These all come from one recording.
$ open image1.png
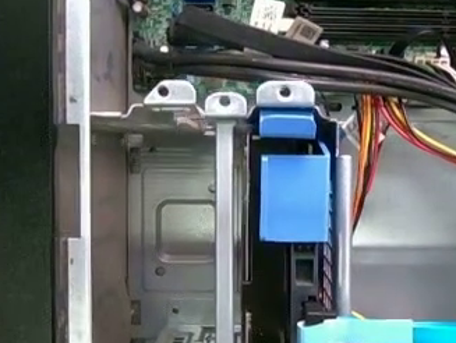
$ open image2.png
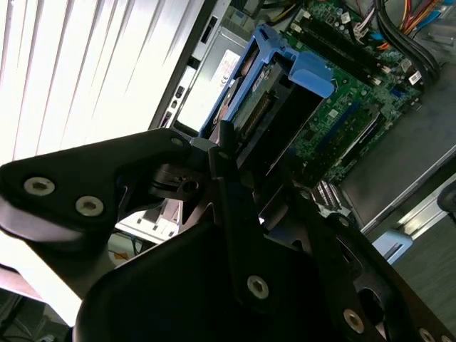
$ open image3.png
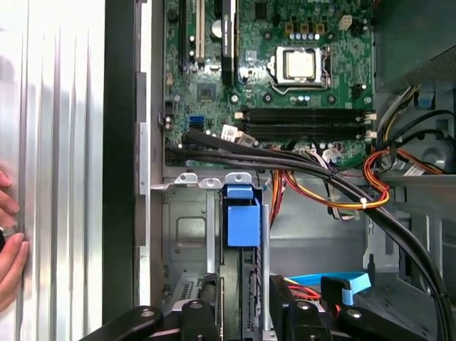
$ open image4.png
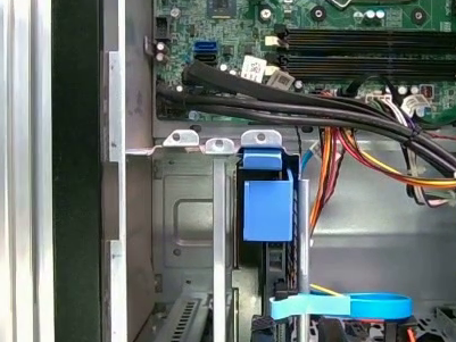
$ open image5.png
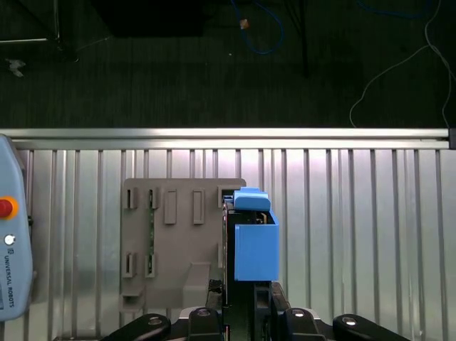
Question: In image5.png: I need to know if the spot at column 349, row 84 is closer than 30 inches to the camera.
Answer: No

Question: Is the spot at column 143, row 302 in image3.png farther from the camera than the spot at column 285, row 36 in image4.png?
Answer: No

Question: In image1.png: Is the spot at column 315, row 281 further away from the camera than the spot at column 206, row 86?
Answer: No

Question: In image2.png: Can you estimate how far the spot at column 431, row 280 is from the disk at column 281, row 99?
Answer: 99.5 inches

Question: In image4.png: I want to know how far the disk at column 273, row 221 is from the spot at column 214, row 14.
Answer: 7.6 inches

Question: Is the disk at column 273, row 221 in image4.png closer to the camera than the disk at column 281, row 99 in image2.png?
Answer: No

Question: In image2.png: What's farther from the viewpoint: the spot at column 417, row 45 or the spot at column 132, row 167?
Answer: The spot at column 417, row 45

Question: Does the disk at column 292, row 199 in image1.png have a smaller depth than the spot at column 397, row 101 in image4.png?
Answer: Yes

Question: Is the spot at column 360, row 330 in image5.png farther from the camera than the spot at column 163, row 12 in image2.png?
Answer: No

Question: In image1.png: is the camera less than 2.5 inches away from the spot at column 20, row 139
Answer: No

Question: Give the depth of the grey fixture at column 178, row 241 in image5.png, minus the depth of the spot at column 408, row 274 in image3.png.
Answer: 5.7 inches

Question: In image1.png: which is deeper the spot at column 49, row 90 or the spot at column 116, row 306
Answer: The spot at column 116, row 306

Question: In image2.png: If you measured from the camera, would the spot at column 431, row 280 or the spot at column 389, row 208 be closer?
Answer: The spot at column 389, row 208

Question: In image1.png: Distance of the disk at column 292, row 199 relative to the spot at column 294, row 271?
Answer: 0.9 inches

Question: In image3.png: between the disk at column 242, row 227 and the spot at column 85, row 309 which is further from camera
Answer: The spot at column 85, row 309

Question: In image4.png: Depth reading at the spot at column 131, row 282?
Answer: 11.0 inches

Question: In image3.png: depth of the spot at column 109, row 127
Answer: 6.6 inches

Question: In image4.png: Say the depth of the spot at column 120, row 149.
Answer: 7.3 inches

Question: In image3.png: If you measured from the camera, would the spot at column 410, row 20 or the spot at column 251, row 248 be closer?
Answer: The spot at column 251, row 248

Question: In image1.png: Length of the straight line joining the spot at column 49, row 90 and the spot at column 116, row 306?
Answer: 6.2 inches

